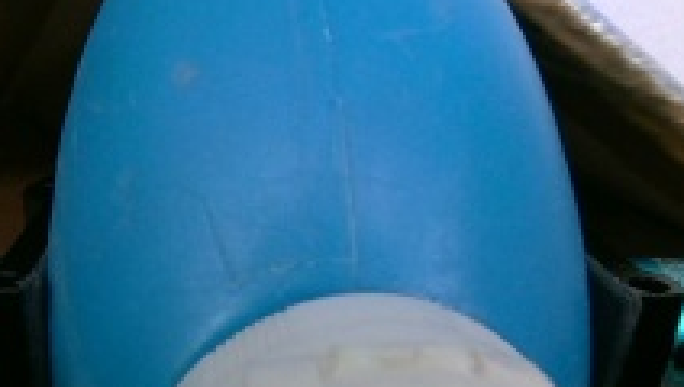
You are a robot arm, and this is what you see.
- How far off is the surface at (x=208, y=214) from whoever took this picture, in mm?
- 72mm.
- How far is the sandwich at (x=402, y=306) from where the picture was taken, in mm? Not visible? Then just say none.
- none
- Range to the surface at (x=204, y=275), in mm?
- 71mm.
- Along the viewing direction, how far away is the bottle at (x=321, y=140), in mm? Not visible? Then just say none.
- 74mm.
